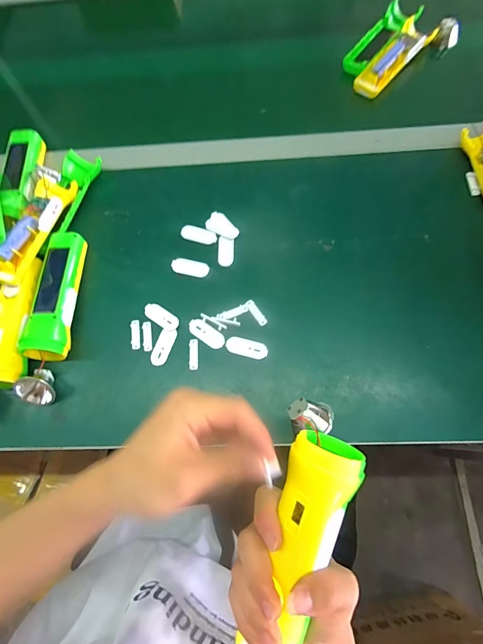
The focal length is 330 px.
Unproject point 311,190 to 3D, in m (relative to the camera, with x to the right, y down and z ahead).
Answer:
(0.100, -0.188, 0.465)

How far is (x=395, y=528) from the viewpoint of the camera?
3.319ft

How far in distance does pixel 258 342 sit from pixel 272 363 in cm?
3.0

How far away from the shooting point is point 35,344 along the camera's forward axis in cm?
37.3

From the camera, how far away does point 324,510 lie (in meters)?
0.22

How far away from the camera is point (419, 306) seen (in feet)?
1.33

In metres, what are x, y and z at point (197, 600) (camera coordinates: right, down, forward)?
(-0.044, 0.276, 0.322)

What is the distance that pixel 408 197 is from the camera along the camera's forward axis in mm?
445

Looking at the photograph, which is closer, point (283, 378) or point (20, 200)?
point (283, 378)

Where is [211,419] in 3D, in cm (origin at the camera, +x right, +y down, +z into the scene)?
(-2.0, 6.5, 21.7)

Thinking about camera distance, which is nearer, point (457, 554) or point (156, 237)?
point (156, 237)

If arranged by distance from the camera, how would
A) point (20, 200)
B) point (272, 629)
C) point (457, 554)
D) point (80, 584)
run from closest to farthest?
1. point (272, 629)
2. point (80, 584)
3. point (20, 200)
4. point (457, 554)

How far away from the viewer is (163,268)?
0.44m

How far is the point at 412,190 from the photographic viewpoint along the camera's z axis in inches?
17.61

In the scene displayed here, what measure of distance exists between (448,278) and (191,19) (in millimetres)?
839

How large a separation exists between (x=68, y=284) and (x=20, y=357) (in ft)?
0.33

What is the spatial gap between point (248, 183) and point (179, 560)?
1.599ft

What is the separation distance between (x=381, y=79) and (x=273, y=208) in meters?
0.29

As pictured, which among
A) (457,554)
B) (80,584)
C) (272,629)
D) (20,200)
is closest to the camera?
(272,629)

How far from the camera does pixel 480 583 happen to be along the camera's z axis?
86.7 centimetres

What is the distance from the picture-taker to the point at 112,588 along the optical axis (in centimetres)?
35.6

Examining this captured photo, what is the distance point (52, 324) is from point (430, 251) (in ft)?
1.57

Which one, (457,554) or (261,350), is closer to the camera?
(261,350)
